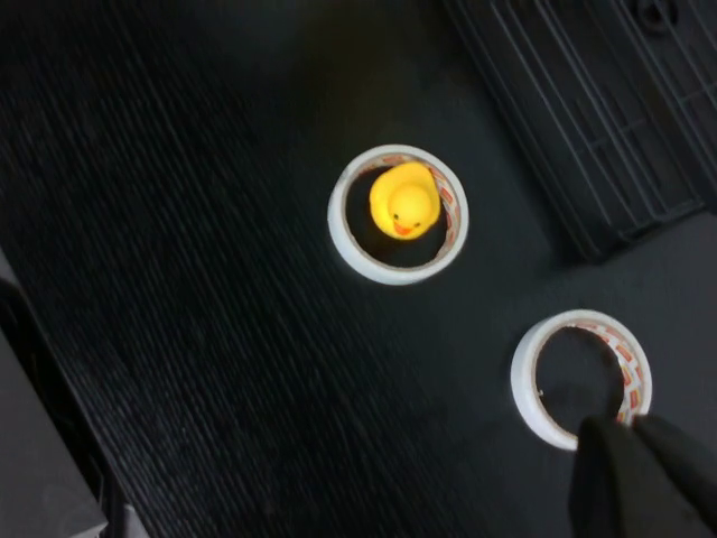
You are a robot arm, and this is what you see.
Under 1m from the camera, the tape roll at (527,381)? Yes
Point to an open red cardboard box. Not in the image
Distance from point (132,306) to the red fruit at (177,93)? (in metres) No red fruit in view
